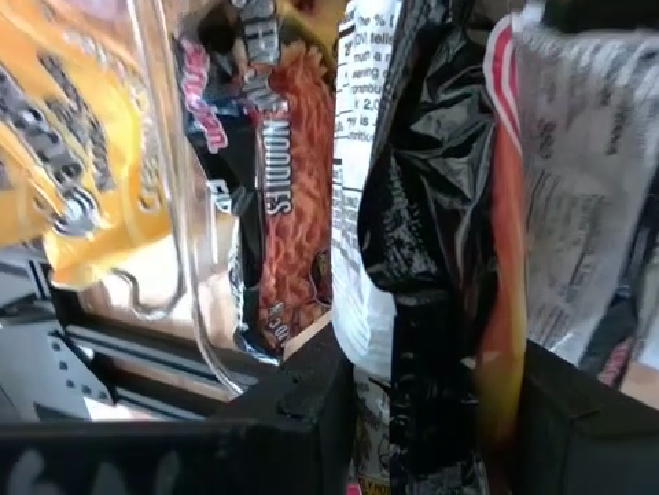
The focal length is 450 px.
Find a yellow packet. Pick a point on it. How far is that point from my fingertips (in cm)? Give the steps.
Where the fingertips would meet: at (414, 329), depth ≈ 11.0 cm
Yellow packet: at (50, 90), depth ≈ 19.2 cm
Forward = object depth − fingertip depth = 19.2 − 11.0 = 8.2 cm
Right of the fingertips ≈ -15.2 cm
Down from the fingertips ≈ -9.0 cm
Straight-line distance = √(forward² + right² + down²) = √(8.2² + (-15.2)² + (-9.0)²) = 19.5 cm
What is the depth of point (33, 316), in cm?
36.6
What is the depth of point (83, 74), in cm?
19.3
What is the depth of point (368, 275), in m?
0.070
